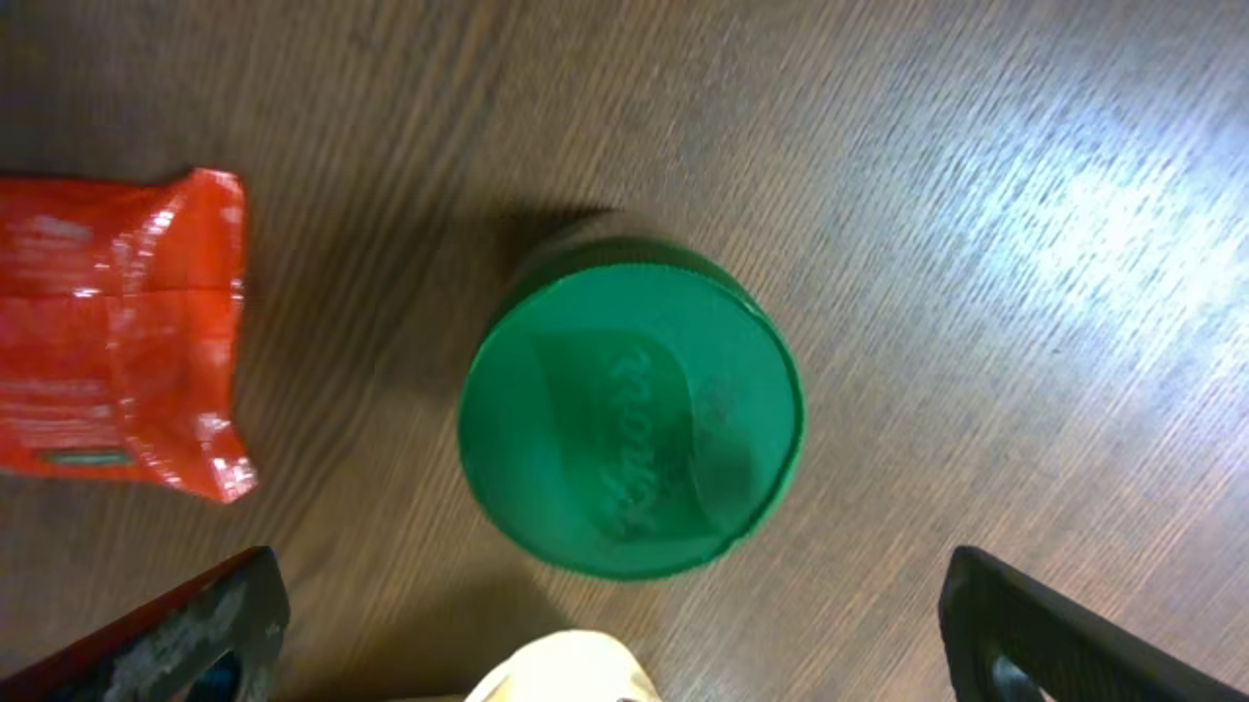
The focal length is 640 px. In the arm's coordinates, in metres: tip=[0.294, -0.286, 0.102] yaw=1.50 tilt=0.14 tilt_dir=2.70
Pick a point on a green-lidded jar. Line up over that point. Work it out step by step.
Green-lidded jar: at (633, 406)
Where the gripper would land: (611, 486)
Offset right in the picture ~ 0.004 m
Offset up in the picture ~ 0.017 m
Picture right, in the arm's axes = (cos(yaw), sin(yaw)) = (cos(1.50), sin(1.50)) = (0.071, 0.997)
Picture up, in the arm's axes = (-sin(yaw), cos(yaw)) = (-0.997, 0.071)
Move = offset right * picture right + offset up * picture up = 0.004 * (0.071, 0.997) + 0.017 * (-0.997, 0.071) = (-0.017, 0.005) m
New position = tip + move = (0.294, -0.286) + (-0.017, 0.005) = (0.277, -0.281) m
Length of the move = sqrt((-0.017)**2 + 0.005**2) = 0.018 m
Lined up already (within 0.02 m)? 0.018 < 0.02, so yes
